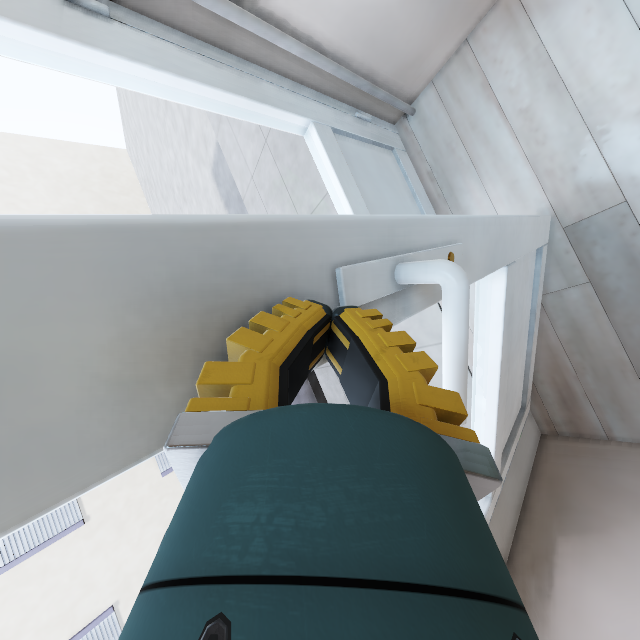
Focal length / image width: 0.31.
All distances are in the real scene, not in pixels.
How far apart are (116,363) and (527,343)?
119.2 cm

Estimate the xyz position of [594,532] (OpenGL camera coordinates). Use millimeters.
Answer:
(771, -597, -631)

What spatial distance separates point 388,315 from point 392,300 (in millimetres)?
14

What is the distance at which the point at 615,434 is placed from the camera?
33.54 inches

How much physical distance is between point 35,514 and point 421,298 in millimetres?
273

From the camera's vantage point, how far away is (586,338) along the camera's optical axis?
83.8cm

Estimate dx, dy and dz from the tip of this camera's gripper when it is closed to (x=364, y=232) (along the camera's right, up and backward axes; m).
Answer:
(0.029, 0.074, -0.049)

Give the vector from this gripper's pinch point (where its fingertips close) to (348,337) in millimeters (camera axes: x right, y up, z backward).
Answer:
(8, 1, 18)

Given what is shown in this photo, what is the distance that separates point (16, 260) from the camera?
6.7 cm

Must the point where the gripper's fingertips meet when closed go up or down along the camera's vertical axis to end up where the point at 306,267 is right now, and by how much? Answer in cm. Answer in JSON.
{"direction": "up", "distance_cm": 4.1}

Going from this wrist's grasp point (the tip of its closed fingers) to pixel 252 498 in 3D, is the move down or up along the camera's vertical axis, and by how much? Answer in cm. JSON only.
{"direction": "down", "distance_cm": 1.7}

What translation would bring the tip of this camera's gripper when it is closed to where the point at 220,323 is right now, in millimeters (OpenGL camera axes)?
(-52, 8, 10)

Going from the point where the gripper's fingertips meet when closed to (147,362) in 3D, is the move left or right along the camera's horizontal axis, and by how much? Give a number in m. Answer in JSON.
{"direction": "left", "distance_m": 0.074}

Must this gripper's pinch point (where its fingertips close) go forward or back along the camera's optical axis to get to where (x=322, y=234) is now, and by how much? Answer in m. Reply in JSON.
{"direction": "forward", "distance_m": 0.024}

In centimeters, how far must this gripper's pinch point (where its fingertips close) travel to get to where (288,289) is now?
3.7

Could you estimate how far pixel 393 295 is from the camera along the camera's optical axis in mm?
201

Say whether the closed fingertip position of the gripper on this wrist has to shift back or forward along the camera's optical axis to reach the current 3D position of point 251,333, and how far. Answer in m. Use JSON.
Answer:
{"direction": "back", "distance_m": 0.033}

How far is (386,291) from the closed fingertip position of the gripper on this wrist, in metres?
0.088

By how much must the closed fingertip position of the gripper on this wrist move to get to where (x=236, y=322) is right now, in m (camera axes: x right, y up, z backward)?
(-0.046, 0.008, 0.005)

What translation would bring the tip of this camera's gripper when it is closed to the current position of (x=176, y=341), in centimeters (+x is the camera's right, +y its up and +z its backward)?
(-6.6, 0.0, 2.1)
